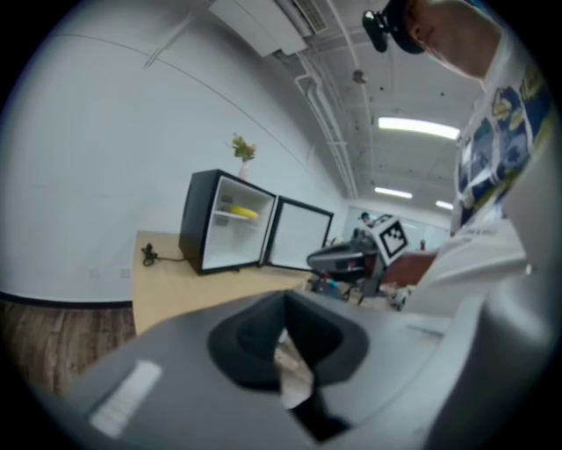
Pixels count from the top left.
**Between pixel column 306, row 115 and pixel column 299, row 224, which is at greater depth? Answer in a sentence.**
Out of pixel column 306, row 115 and pixel column 299, row 224, the one further from the camera is pixel column 306, row 115.

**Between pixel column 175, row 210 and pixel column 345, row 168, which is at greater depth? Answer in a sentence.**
Out of pixel column 175, row 210 and pixel column 345, row 168, the one further from the camera is pixel column 345, row 168.

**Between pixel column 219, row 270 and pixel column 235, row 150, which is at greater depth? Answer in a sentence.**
Out of pixel column 219, row 270 and pixel column 235, row 150, the one further from the camera is pixel column 235, row 150.

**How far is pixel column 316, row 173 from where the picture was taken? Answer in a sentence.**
From the viewpoint of this photo, pixel column 316, row 173 is 2.935 m away.

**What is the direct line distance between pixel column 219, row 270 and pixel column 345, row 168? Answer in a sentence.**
From pixel column 219, row 270 to pixel column 345, row 168 it is 3.725 m.

